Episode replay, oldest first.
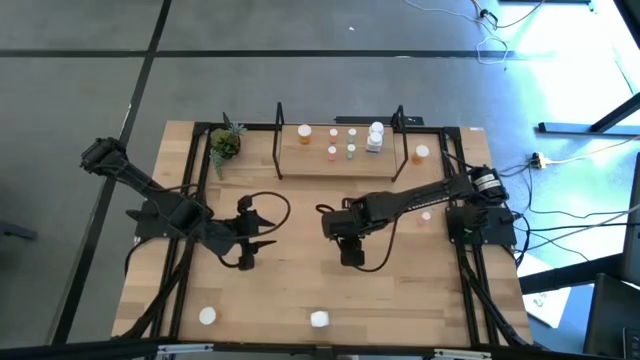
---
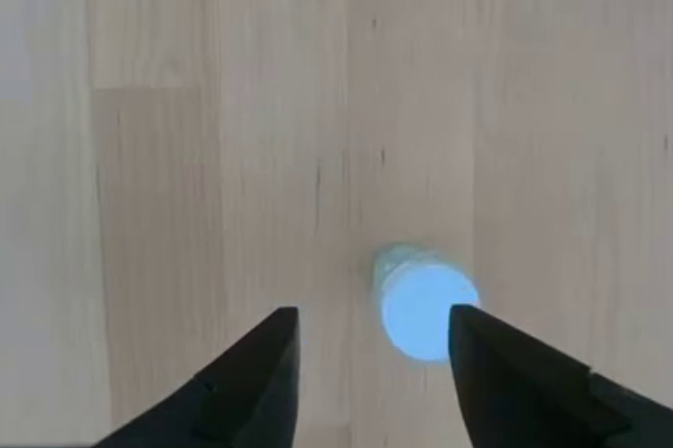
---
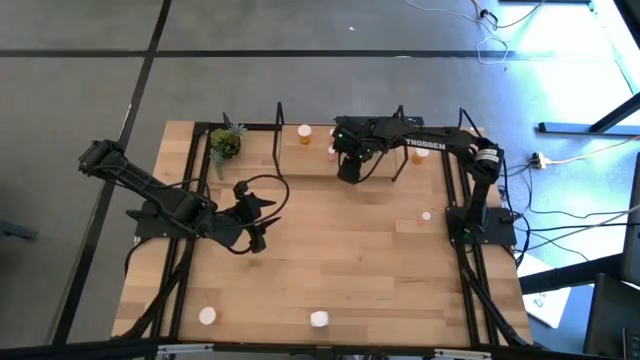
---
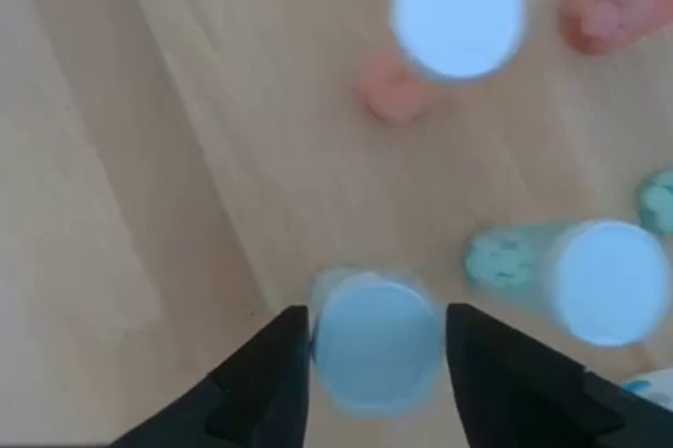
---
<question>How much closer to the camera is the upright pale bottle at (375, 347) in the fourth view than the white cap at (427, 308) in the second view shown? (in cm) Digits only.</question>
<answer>3.9</answer>
